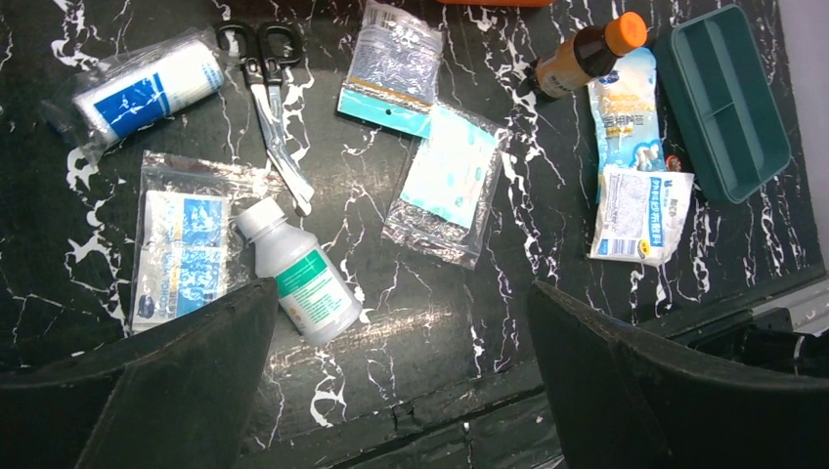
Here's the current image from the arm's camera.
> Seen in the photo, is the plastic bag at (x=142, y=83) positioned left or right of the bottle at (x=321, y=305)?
left
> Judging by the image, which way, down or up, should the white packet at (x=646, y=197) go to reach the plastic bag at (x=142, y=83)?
up
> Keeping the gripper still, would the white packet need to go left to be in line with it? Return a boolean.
true
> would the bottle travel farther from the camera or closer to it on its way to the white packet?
farther
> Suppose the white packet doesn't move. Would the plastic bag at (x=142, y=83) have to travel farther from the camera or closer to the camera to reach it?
farther
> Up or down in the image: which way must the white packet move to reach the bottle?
down
